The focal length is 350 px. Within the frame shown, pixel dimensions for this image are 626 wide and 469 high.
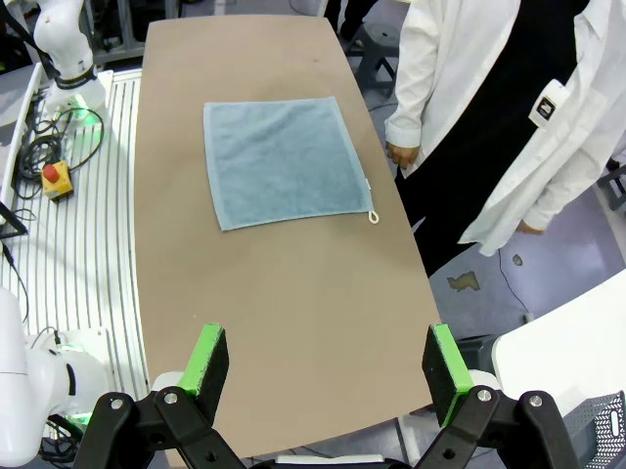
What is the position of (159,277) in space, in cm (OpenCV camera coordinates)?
(-29.5, 6.6, 62.8)

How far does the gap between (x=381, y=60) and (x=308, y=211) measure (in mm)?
1893

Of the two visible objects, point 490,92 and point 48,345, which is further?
point 48,345

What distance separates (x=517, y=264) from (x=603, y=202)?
5.309ft

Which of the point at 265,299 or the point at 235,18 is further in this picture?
the point at 235,18

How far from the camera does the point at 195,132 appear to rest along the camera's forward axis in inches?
30.05

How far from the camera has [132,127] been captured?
34.78 inches

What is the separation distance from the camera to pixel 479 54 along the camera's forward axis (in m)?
0.498

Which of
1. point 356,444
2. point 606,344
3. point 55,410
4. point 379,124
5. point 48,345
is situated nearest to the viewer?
point 55,410

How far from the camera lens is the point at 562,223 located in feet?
7.350

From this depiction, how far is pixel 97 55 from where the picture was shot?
1611 millimetres

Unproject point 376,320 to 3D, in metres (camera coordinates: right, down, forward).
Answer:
(0.123, 0.158, 0.694)

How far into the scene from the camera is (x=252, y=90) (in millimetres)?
847

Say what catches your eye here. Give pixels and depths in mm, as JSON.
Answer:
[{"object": "towel", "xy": [282, 159], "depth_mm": 785}]

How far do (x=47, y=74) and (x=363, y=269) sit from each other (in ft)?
3.886

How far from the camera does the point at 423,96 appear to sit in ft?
2.245

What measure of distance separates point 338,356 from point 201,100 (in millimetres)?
676

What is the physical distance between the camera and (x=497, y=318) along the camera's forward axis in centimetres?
179.4
